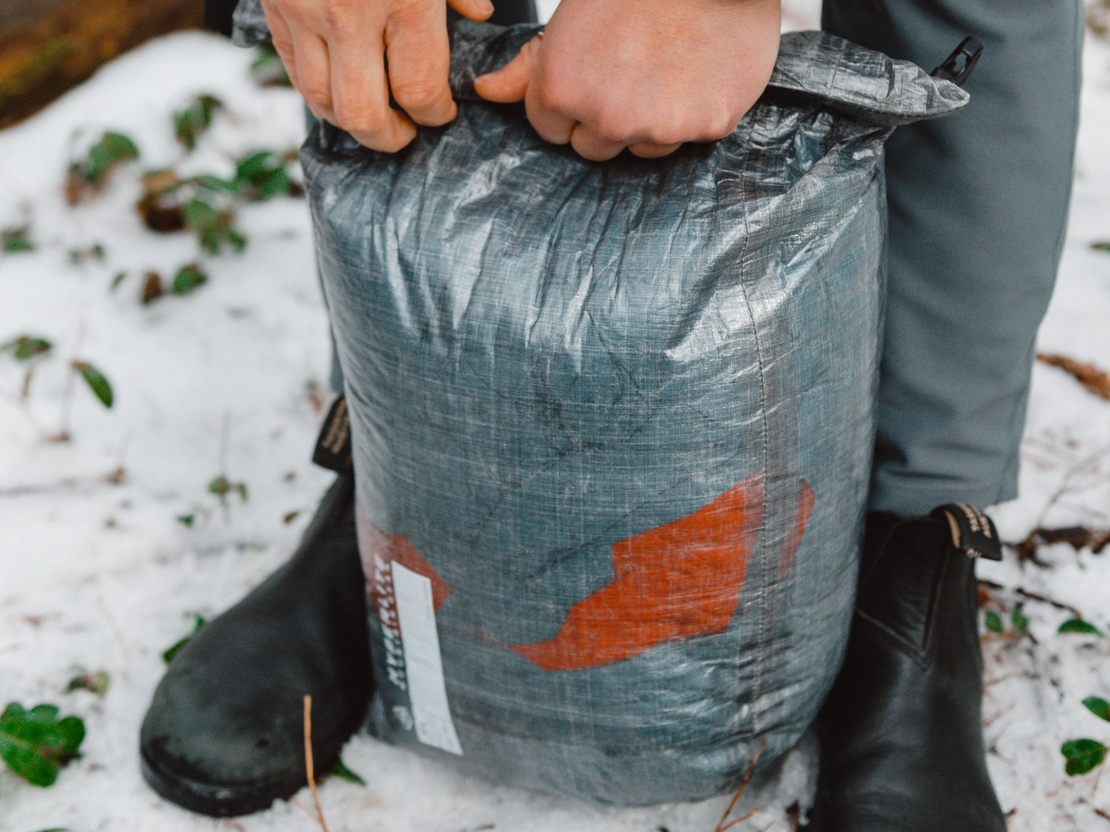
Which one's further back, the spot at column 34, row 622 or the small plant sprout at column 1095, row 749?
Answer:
the spot at column 34, row 622
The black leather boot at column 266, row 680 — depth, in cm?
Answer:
~69.9 centimetres
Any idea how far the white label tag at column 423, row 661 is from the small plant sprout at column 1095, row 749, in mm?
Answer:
~345 millimetres
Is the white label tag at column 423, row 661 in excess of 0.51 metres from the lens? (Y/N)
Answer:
Y
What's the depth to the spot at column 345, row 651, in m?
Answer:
~0.733 metres
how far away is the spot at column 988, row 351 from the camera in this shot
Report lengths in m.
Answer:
~0.709 metres
